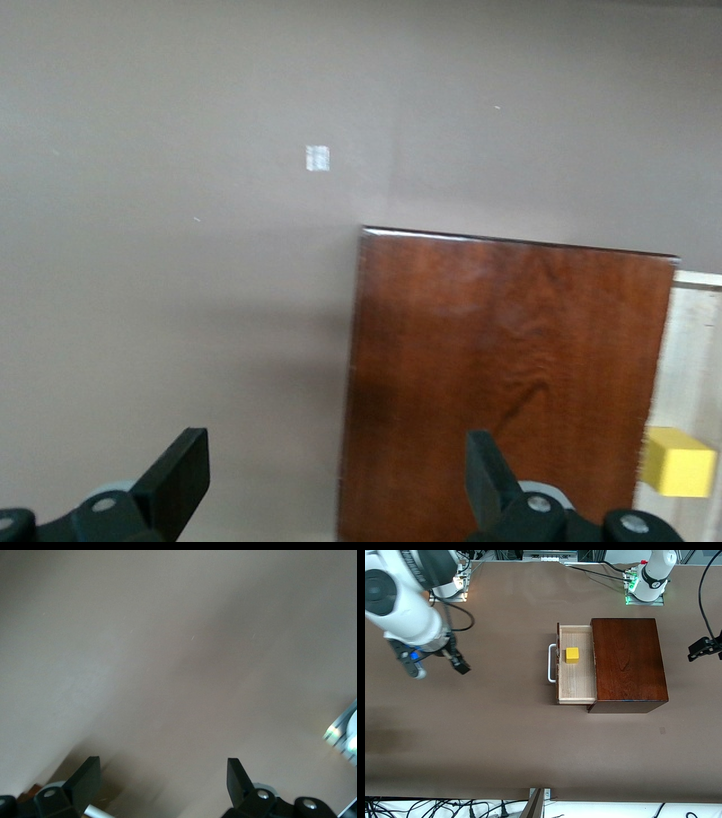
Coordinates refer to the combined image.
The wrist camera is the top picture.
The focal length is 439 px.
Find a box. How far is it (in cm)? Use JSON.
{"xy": [497, 383], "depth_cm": 35.8}
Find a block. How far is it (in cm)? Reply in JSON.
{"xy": [677, 464], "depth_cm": 42.3}
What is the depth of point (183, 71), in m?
0.517
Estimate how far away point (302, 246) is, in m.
0.548
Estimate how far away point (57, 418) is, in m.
0.563
